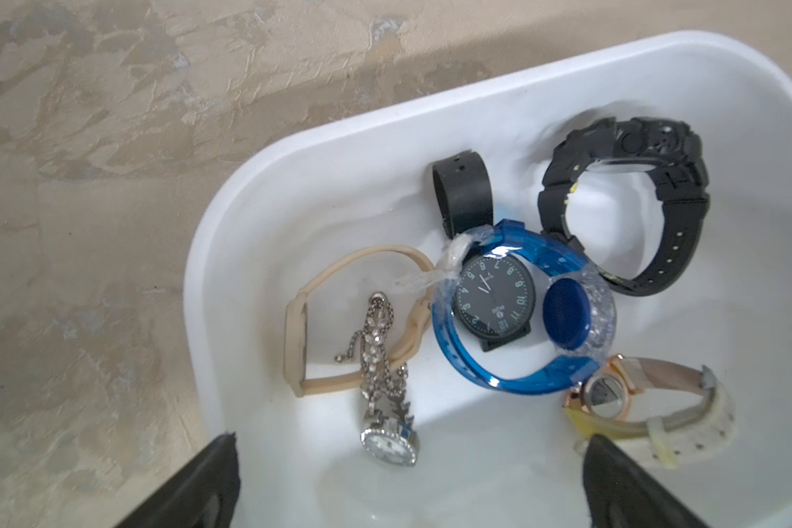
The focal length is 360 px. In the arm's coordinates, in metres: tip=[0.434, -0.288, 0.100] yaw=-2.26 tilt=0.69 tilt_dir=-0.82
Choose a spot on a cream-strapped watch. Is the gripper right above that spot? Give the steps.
Cream-strapped watch: at (672, 440)
Going straight down, the gripper lands at: (397, 405)
Gap right in the image ~ 0.093 m
Gap up in the image ~ -0.005 m
Image right, in the arm's axes = (cos(yaw), sin(yaw)) = (cos(-2.26), sin(-2.26)) = (-0.636, -0.772)
Image up, in the arm's axes = (-sin(yaw), cos(yaw)) = (0.772, -0.636)
Move = gap right * image right + gap up * image up = 0.093 * (-0.636, -0.772) + (-0.005) * (0.772, -0.636) = (-0.063, -0.069) m
Target = tip + move = (0.434, -0.288) + (-0.063, -0.069) = (0.371, -0.357) m
Length of the move = sqrt((-0.063)**2 + (-0.069)**2) = 0.093 m
Lined up (within 0.02 m)? 0.093 >= 0.02, so no
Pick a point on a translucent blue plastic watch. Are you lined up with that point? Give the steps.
Translucent blue plastic watch: at (580, 318)
Going straight down, the gripper lands at: (397, 405)
Gap right in the image ~ 0.077 m
Gap up in the image ~ 0.034 m
Image right, in the arm's axes = (cos(yaw), sin(yaw)) = (cos(-2.26), sin(-2.26)) = (-0.636, -0.772)
Image up, in the arm's axes = (-sin(yaw), cos(yaw)) = (0.772, -0.636)
Move = gap right * image right + gap up * image up = 0.077 * (-0.636, -0.772) + 0.034 * (0.772, -0.636) = (-0.023, -0.081) m
Target = tip + move = (0.434, -0.288) + (-0.023, -0.081) = (0.411, -0.369) m
Length of the move = sqrt((-0.023)**2 + (-0.081)**2) = 0.084 m
Lined up (within 0.02 m)? 0.084 >= 0.02, so no
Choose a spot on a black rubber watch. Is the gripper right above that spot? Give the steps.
Black rubber watch: at (655, 143)
Going straight down, the gripper lands at: (397, 405)
Gap right in the image ~ 0.103 m
Gap up in the image ~ 0.099 m
Image right, in the arm's axes = (cos(yaw), sin(yaw)) = (cos(-2.26), sin(-2.26)) = (-0.636, -0.772)
Image up, in the arm's axes = (-sin(yaw), cos(yaw)) = (0.772, -0.636)
Move = gap right * image right + gap up * image up = 0.103 * (-0.636, -0.772) + 0.099 * (0.772, -0.636) = (0.011, -0.142) m
Target = tip + move = (0.434, -0.288) + (0.011, -0.142) = (0.445, -0.430) m
Length of the move = sqrt(0.011**2 + (-0.142)**2) = 0.142 m
Lined up (within 0.02 m)? 0.142 >= 0.02, so no
